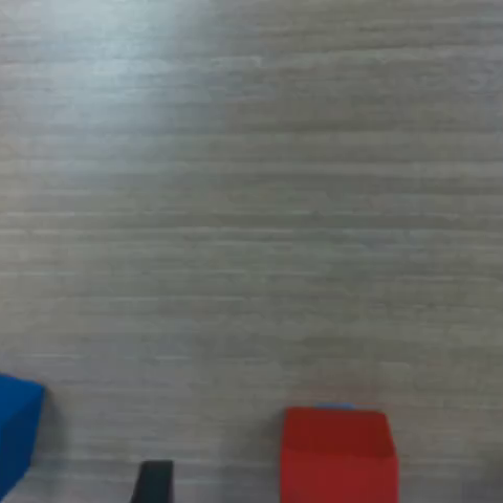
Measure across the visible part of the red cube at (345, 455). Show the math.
Actual size ≈ 2.4 cm
Endpoints: (282, 455), (395, 455)
Size in the image = 395 - 282 = 113 px
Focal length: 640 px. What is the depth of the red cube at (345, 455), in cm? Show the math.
Depth = focal length × actual size / size in the image = 640 × 2.4 / 113 = 13.6 cm
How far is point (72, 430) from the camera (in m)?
0.176
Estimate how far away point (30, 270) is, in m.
0.171
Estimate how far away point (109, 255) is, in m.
0.167
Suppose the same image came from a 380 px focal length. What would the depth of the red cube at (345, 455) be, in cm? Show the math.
Depth = focal length × actual size / size in the image = 380 × 2.4 / 113 = 8.1 cm
